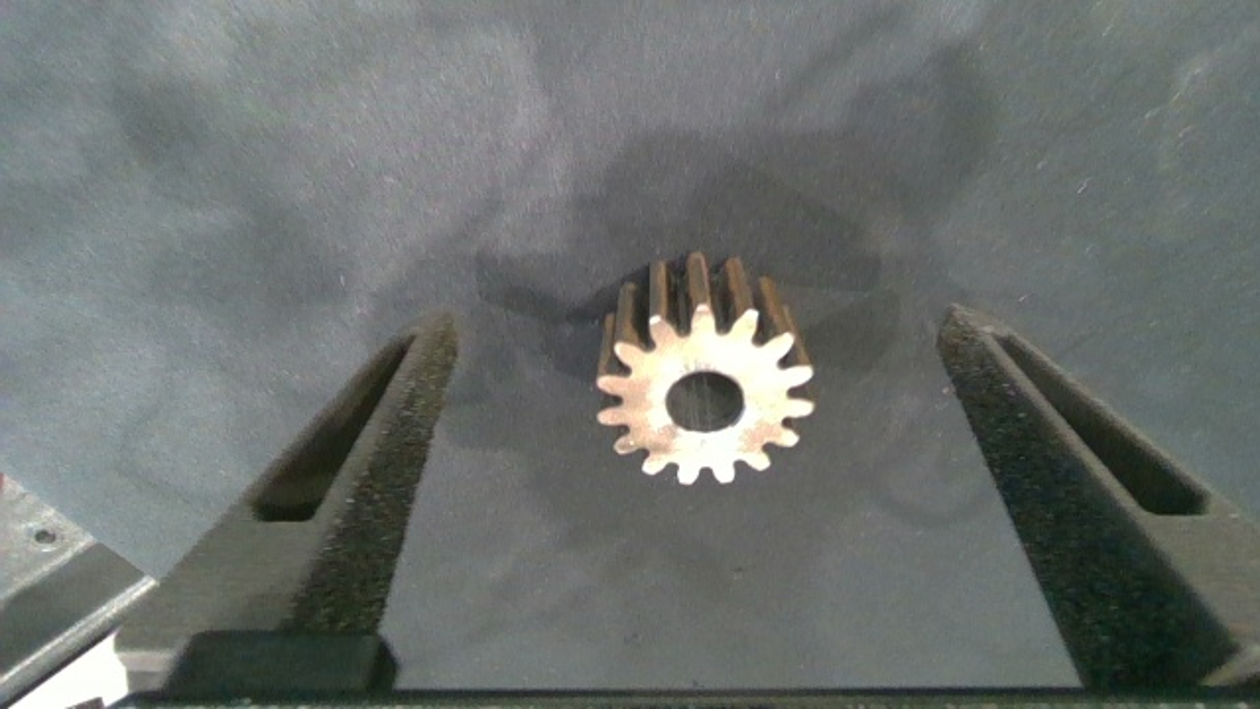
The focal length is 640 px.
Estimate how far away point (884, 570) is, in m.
0.187
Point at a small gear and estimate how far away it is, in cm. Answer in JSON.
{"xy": [705, 365], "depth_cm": 12.0}
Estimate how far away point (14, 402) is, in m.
0.159
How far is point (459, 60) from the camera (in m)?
0.117
